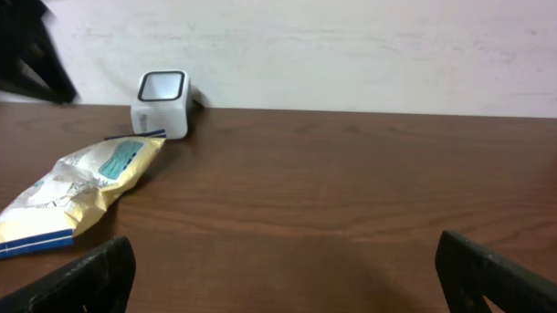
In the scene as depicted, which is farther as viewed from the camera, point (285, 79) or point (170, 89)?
point (285, 79)

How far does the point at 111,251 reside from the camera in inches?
3.27

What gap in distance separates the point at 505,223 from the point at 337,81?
35.0cm

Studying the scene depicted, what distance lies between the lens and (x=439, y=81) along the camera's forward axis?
0.55 meters

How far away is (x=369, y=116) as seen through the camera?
581 mm

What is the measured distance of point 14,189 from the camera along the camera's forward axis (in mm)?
390

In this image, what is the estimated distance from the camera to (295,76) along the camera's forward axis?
1.853ft

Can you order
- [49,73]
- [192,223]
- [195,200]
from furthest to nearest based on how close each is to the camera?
[195,200] > [192,223] > [49,73]

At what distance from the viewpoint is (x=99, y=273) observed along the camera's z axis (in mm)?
75

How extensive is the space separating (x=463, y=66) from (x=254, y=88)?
0.39 m

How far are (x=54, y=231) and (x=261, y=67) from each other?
1.347ft

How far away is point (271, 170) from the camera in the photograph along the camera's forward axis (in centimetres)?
42.3

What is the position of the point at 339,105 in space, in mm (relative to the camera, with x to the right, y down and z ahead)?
(121, -102, 590)

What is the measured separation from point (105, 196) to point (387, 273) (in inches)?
12.14

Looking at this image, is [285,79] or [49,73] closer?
[49,73]

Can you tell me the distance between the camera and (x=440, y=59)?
0.53 metres

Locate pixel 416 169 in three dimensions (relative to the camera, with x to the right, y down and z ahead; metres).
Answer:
(0.200, 0.018, 0.426)

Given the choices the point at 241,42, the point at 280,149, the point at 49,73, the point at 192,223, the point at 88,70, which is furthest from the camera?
the point at 88,70

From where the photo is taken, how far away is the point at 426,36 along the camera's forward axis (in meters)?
0.51

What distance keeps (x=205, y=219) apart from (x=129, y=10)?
0.42m

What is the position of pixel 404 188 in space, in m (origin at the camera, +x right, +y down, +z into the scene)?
(0.167, 0.042, 0.388)

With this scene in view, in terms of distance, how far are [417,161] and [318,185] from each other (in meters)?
0.17

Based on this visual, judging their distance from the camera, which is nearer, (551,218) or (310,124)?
(551,218)
